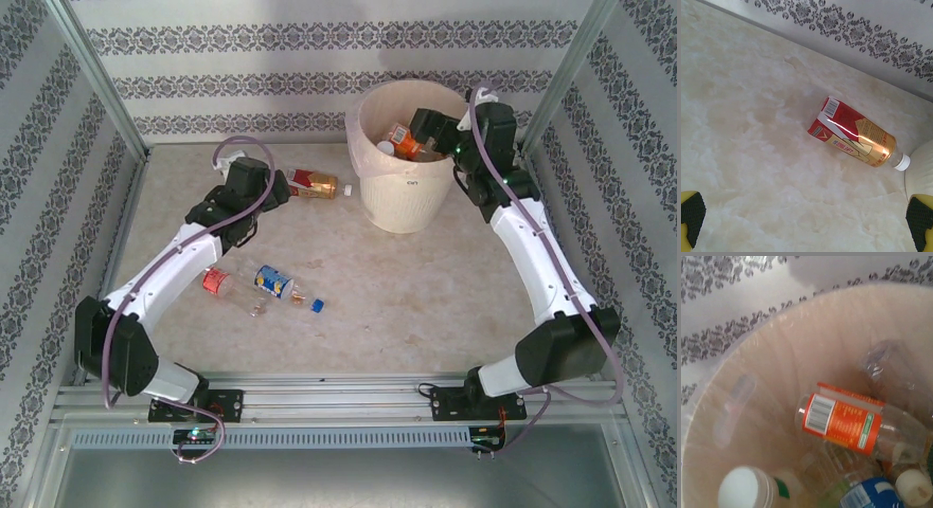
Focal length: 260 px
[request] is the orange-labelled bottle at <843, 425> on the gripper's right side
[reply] yes
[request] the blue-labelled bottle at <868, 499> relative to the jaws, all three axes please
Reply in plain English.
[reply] It's 62 mm right, 158 mm down and 91 mm forward.
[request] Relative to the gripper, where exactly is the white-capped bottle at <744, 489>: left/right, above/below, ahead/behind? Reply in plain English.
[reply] I'd say 44 mm left, 102 mm down and 60 mm forward.
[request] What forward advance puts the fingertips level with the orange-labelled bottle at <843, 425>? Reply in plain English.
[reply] Approx. 132 mm.
